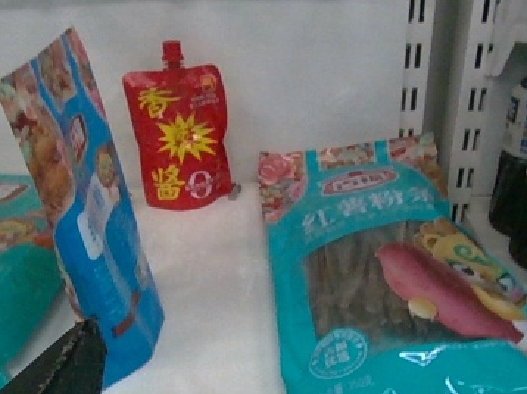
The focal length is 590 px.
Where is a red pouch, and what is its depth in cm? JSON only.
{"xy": [177, 125], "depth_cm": 60.2}
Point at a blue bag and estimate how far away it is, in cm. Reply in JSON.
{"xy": [84, 206], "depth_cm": 36.0}
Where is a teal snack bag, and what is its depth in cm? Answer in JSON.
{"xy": [408, 287], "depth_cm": 43.3}
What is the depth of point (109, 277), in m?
0.382
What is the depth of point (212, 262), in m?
0.552
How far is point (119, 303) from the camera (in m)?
0.394
